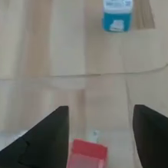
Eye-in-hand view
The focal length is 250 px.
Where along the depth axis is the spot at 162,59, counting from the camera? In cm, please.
28.7 centimeters
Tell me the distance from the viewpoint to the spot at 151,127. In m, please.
0.086 meters
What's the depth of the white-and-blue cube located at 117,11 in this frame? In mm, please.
284 millimeters
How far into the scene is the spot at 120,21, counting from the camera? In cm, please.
29.7 centimeters
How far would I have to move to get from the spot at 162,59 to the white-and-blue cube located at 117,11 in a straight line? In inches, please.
3.0 inches
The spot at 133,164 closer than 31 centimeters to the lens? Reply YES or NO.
YES
